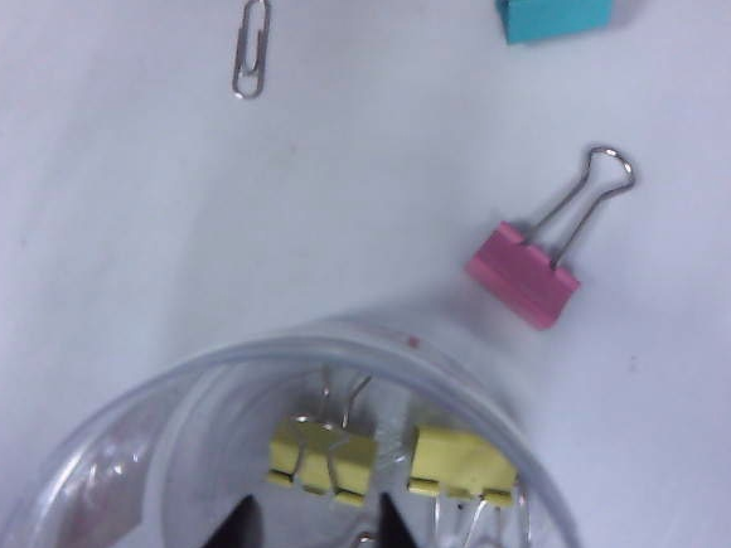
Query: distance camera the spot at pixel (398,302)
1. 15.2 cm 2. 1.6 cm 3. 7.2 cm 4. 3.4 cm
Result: 1. 15.2 cm
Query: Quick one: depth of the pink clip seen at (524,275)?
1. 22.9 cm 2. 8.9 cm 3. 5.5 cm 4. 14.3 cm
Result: 4. 14.3 cm
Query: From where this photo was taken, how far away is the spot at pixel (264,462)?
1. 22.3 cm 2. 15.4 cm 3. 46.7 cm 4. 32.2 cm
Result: 2. 15.4 cm
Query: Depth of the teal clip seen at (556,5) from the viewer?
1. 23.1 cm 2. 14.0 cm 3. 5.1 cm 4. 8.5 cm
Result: 2. 14.0 cm
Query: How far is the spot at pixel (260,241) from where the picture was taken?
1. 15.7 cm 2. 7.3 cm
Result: 1. 15.7 cm
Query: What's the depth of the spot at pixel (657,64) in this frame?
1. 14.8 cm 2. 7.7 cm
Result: 1. 14.8 cm
